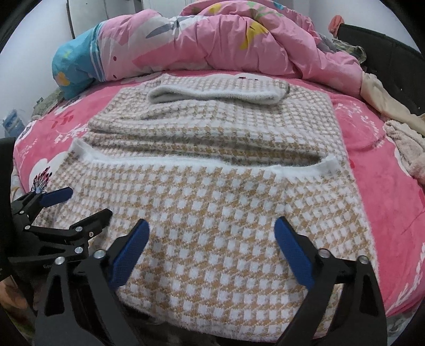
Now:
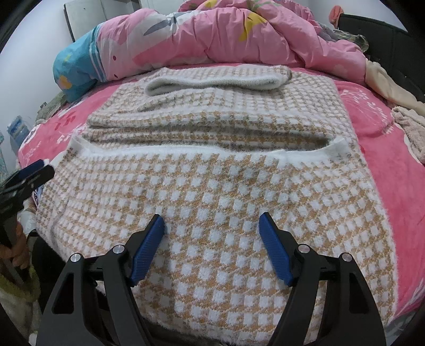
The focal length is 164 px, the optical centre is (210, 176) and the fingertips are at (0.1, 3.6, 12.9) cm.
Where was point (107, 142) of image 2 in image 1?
[109, 147]
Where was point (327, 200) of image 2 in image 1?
[317, 212]
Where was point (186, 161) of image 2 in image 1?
[191, 173]
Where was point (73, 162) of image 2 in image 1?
[75, 166]
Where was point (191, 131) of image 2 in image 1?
[195, 143]
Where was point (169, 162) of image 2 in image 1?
[175, 173]
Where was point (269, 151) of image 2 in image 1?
[267, 165]
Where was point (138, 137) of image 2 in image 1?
[142, 145]
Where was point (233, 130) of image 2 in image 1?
[234, 145]
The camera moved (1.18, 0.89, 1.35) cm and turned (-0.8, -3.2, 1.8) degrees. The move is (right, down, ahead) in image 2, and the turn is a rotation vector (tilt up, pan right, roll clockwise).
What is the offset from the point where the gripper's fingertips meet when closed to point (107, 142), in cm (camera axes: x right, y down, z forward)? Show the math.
Same point in image 1: (109, 147)
Lens distortion: too large to triangulate
Estimated depth ≈ 21.7 cm
Right of the camera ≈ -16.3 cm
Down from the camera ≈ -5.4 cm
Offset = (right, down, depth) - fingertips = (-16.3, -5.4, 21.7) - (0.1, 3.6, 12.9) = (-16.4, -9.0, 8.8) cm
Between the fingers? no
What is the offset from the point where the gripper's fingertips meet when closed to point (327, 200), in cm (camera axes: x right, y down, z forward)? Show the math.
Same point in image 1: (317, 212)
Lens distortion: too large to triangulate
Estimated depth ≈ 10.8 cm
Right of the camera ≈ 9.6 cm
Down from the camera ≈ 2.0 cm
Offset = (right, down, depth) - fingertips = (9.6, 2.0, 10.8) - (0.1, 3.6, 12.9) = (9.5, -1.6, -2.1) cm
Between the fingers? no
